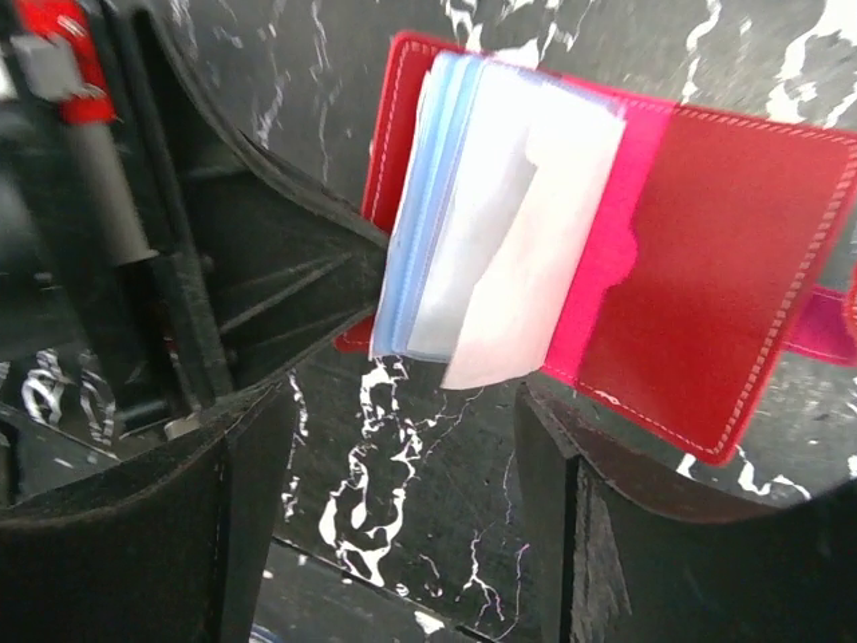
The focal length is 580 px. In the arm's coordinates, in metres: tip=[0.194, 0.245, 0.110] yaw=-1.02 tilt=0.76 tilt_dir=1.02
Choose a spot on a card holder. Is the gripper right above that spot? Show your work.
Card holder: pixel (731, 190)
Going straight down, the gripper lands at: (452, 359)
Gap right in the picture ≈ 0.077 m
Gap up in the picture ≈ 0.053 m
Picture right, in the arm's axes = (cos(yaw), sin(yaw)) = (cos(-1.02), sin(-1.02)) = (0.523, -0.852)
Picture up, in the arm's axes = (-sin(yaw), cos(yaw)) = (0.852, 0.523)
Move = gap right · picture right + gap up · picture up = 0.077 · (0.523, -0.852) + 0.053 · (0.852, 0.523) = (0.085, -0.038) m
Target = tip + move = (0.194, 0.245) + (0.085, -0.038) = (0.279, 0.207) m
Distance to move = √(0.085² + (-0.038)²) = 0.093 m
Lined up (within 0.02 m)? 0.093 ≥ 0.02, so no
